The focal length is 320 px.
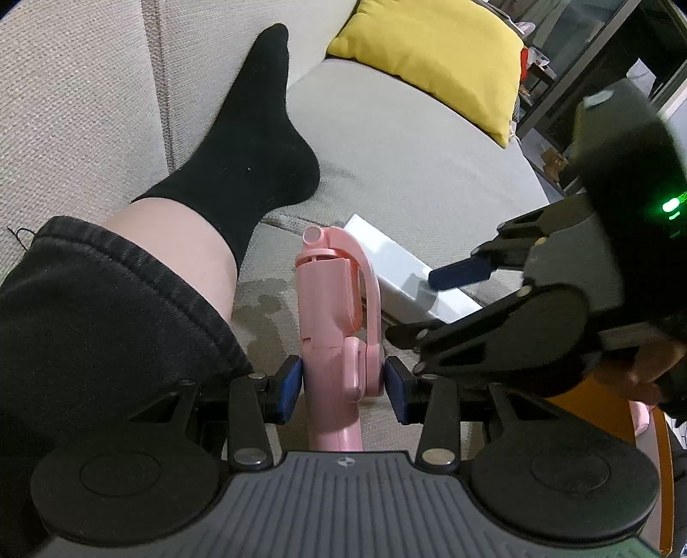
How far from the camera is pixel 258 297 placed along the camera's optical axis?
0.684 feet

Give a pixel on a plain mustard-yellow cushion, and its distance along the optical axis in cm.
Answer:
(447, 60), 54.0 cm

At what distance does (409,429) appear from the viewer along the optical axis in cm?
20.3

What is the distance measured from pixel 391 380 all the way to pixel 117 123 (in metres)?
0.209

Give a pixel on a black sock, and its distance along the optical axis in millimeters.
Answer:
(253, 142), 233 millimeters

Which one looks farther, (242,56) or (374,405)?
(242,56)

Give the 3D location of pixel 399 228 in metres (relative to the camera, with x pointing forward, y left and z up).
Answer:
(0.298, -0.049, 0.055)

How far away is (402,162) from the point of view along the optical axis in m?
0.373

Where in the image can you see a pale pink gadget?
[333, 309]

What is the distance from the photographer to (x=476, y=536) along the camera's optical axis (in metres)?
0.037

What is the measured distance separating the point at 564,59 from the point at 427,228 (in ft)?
8.506

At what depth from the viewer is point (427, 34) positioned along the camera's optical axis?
1.744ft

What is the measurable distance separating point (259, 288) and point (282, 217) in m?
0.072

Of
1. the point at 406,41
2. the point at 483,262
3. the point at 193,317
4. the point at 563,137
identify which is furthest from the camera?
the point at 563,137

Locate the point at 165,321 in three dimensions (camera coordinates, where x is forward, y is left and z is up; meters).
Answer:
(0.098, 0.063, -0.012)

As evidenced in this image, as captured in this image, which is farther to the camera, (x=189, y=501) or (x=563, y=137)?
(x=563, y=137)

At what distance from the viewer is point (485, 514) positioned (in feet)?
0.137

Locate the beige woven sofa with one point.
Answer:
[86, 107]

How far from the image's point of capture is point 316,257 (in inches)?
5.83

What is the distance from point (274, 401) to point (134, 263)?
7.0cm

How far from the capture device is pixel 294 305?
0.216 meters
